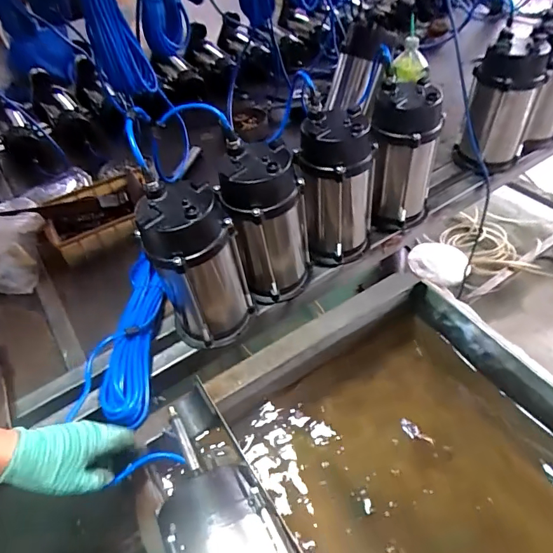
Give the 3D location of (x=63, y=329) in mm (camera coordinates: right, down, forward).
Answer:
(-385, 96, 796)

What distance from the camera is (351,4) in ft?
3.34

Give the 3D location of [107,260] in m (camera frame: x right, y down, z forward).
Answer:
(-0.342, -0.033, 0.890)

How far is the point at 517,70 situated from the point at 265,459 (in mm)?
819

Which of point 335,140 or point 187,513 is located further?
point 335,140

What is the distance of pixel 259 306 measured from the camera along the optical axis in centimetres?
77.5

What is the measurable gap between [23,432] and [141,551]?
0.76 m

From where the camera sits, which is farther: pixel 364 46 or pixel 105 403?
pixel 364 46

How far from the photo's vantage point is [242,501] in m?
0.46

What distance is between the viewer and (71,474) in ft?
1.63

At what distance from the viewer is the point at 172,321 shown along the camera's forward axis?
78.5cm

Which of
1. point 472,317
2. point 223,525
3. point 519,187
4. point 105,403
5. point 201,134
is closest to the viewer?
point 223,525

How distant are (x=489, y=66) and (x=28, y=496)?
1536 millimetres

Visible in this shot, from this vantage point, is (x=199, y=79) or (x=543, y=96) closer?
(x=543, y=96)

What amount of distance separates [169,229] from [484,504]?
58.0cm

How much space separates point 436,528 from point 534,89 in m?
0.79

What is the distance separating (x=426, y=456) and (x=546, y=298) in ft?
4.12

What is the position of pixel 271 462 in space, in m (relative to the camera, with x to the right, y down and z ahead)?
(-0.007, 0.287, 0.678)

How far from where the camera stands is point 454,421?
789 millimetres

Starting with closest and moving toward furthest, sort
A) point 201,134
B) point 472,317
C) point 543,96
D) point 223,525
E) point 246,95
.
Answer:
point 223,525, point 472,317, point 543,96, point 201,134, point 246,95

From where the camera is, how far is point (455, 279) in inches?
57.67

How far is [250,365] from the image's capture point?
0.69 m

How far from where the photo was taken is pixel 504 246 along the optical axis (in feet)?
5.70
